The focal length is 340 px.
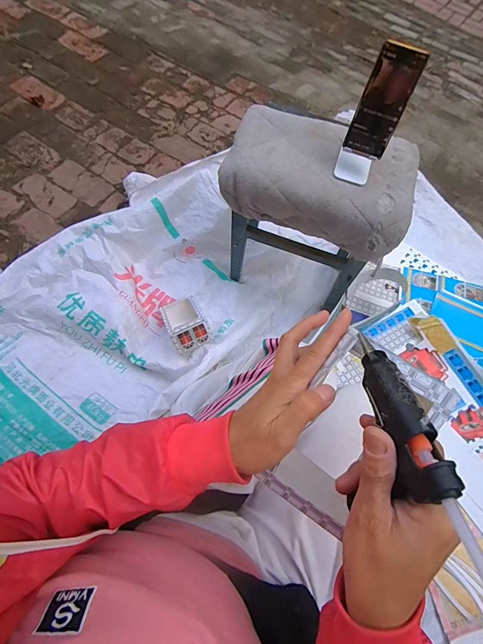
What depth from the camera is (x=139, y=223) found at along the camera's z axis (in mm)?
986

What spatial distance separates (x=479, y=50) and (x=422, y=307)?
188.6 cm

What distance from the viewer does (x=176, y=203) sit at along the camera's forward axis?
102.4cm

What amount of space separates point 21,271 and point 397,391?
42.30 inches

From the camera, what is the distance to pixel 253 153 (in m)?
0.664

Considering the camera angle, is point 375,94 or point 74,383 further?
point 74,383

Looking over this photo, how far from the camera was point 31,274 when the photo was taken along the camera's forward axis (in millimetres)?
957

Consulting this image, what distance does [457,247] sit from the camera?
1.109 meters

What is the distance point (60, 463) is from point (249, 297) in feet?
2.558

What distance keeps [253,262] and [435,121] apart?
1124 millimetres

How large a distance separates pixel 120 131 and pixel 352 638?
1.480 meters

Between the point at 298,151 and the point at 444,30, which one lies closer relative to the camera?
the point at 298,151

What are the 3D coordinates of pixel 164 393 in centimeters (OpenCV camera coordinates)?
(-18.8, 17.4, 82.6)

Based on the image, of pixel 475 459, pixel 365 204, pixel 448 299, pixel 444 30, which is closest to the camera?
pixel 365 204

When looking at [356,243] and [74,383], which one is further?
[74,383]

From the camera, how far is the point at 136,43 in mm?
1383

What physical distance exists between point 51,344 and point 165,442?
2.655 ft

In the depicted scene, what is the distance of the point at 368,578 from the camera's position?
212 millimetres

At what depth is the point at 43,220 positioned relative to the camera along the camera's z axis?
3.695ft

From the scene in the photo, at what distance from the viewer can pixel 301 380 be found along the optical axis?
284 mm

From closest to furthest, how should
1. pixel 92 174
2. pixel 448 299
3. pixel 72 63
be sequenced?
1. pixel 448 299
2. pixel 92 174
3. pixel 72 63

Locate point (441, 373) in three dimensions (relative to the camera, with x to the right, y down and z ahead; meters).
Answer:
(0.554, 0.142, 0.940)

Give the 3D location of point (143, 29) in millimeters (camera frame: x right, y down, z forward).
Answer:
(-405, -1215, 1405)
